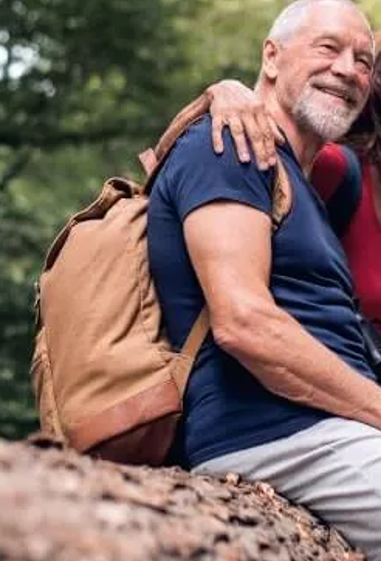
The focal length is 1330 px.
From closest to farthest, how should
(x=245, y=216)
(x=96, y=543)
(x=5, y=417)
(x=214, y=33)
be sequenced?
(x=96, y=543) → (x=245, y=216) → (x=5, y=417) → (x=214, y=33)

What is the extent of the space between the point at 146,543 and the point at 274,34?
2.07 meters

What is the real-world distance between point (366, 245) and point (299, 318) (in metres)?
0.82

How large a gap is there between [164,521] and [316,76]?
1737 mm

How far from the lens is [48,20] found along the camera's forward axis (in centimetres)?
1146

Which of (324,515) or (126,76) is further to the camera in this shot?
(126,76)

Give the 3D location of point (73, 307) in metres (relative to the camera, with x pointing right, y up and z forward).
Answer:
(-0.26, -0.06, 3.05)

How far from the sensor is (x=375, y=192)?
3.98 metres

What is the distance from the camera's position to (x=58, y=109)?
473 inches

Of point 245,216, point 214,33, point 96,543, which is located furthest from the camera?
point 214,33

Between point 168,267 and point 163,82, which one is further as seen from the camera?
point 163,82

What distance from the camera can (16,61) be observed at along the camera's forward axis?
1242 centimetres

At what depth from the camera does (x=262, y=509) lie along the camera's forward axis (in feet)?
8.92

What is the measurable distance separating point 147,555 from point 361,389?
1291 millimetres

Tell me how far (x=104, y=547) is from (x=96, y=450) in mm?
1323

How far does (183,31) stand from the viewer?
12.2 metres

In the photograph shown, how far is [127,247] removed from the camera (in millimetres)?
3128

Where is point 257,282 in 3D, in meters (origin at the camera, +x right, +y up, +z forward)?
(0.15, 0.00, 2.92)

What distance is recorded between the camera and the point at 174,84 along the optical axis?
11.8 meters

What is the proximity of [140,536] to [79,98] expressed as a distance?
10365 mm

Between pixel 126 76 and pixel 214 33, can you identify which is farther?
pixel 214 33

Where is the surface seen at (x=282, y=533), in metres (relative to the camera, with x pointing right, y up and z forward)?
(0.18, -0.49, 2.64)

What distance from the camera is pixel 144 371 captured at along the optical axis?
2988 millimetres
